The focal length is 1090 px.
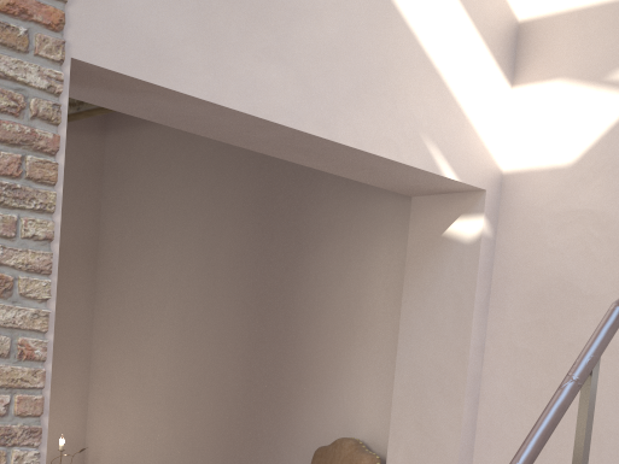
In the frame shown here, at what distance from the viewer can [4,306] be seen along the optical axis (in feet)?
9.70

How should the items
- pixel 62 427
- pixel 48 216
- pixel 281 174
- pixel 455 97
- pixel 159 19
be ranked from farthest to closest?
pixel 62 427, pixel 281 174, pixel 455 97, pixel 159 19, pixel 48 216

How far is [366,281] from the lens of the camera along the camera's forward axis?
4880mm

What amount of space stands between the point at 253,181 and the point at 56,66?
247 cm

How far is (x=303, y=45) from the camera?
375cm

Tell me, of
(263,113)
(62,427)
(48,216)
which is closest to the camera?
(48,216)

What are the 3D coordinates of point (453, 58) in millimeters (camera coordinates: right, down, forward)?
(521, -601, 4238)

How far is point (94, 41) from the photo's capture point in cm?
323

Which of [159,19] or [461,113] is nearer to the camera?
[159,19]

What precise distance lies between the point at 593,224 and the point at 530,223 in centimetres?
28

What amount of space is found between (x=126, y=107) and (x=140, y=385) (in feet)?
8.83

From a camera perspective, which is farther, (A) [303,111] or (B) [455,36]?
(B) [455,36]

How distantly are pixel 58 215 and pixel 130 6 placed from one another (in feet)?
2.06

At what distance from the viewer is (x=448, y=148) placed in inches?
166

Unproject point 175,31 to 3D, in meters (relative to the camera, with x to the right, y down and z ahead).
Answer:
(-0.38, -0.55, 3.41)

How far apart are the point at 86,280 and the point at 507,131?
2.95m

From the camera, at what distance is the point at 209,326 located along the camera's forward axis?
566 cm

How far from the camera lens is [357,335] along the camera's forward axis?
4.86 meters

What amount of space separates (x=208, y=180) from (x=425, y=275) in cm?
171

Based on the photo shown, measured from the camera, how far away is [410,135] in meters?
4.08

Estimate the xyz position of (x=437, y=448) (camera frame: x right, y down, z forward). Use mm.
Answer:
(509, 844, 4290)

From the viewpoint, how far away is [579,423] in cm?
277

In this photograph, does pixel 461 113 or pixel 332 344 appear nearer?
pixel 461 113
